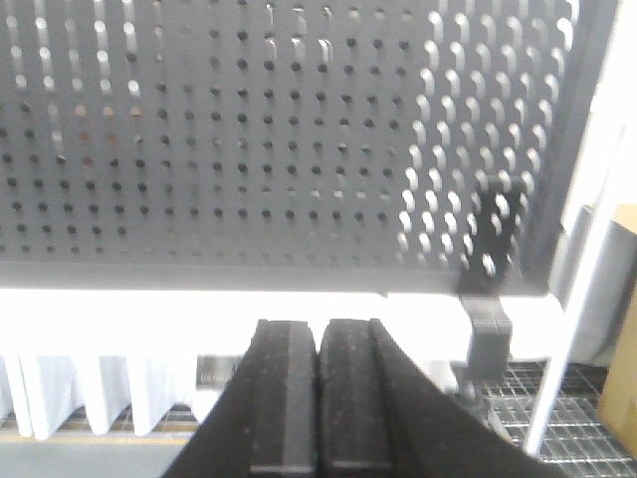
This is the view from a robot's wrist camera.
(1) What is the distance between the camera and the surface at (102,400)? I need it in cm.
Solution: 124cm or so.
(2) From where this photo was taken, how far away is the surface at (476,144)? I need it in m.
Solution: It's 0.33m away.
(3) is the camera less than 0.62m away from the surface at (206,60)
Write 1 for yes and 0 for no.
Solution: 1
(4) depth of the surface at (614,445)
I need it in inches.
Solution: 43in from the camera.
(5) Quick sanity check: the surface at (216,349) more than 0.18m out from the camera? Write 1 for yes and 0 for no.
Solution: 1
